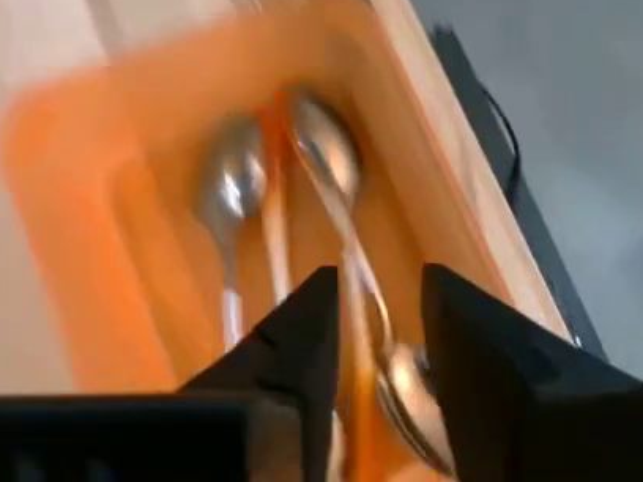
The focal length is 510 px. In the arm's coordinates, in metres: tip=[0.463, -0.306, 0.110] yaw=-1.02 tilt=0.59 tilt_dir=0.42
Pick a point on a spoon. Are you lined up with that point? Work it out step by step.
Spoon: pixel (327, 144)
Spot straight below the gripper: (337, 300)
Offset right in the image ≈ -0.007 m
Offset up in the image ≈ 0.062 m
Image right, in the arm's axes = (cos(yaw), sin(yaw)) = (cos(-1.02), sin(-1.02)) = (0.523, -0.852)
Image up, in the arm's axes = (-sin(yaw), cos(yaw)) = (0.852, 0.523)
Move = offset right × image right + offset up × image up = -0.007 × (0.523, -0.852) + 0.062 × (0.852, 0.523) = (0.049, 0.038) m
New position = tip + move = (0.463, -0.306) + (0.049, 0.038) = (0.512, -0.268) m
Length of the move = √(0.049² + 0.038²) = 0.062 m
Lined up (within 0.02 m)? 0.062 ≥ 0.02, so no
